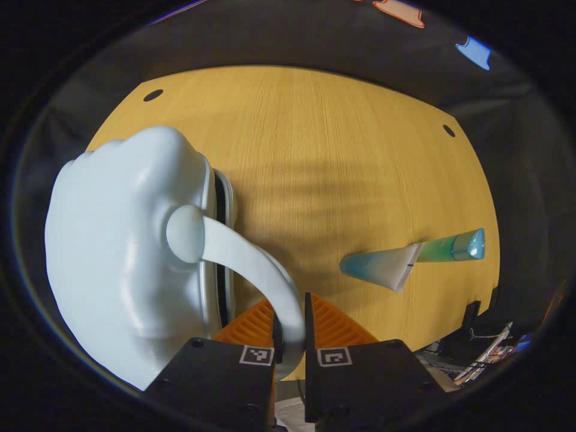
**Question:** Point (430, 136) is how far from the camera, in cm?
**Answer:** Approx. 37.8 centimeters.

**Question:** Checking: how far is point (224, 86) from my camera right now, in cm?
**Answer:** Approx. 33.6 centimeters.

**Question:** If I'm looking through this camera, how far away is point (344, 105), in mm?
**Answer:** Approx. 355 millimeters.

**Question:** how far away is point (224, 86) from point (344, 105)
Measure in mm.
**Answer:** Approx. 282 millimeters.

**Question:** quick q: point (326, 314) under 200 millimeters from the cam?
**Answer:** Yes.

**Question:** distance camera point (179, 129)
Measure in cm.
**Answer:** Approx. 29.6 centimeters.

